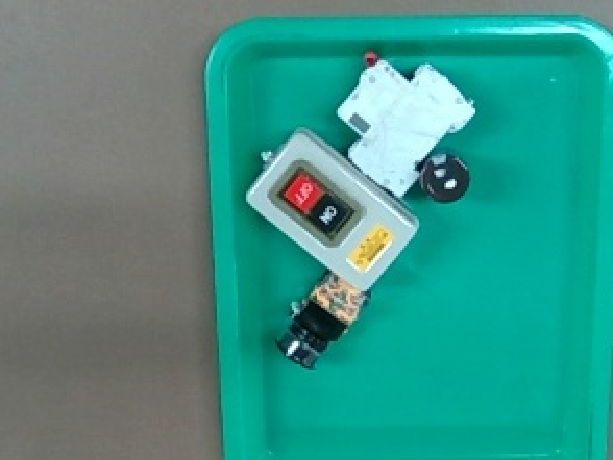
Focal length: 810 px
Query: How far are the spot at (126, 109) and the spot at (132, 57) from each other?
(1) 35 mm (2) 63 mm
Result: 1
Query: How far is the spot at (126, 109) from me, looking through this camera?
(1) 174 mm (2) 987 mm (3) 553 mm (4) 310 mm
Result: 3
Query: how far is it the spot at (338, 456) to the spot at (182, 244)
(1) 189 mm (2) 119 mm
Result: 1
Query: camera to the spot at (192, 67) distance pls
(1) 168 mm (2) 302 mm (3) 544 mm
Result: 3
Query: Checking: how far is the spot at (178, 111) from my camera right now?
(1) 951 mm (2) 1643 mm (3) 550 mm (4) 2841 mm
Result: 3
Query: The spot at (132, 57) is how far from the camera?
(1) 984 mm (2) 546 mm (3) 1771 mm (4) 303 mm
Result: 2
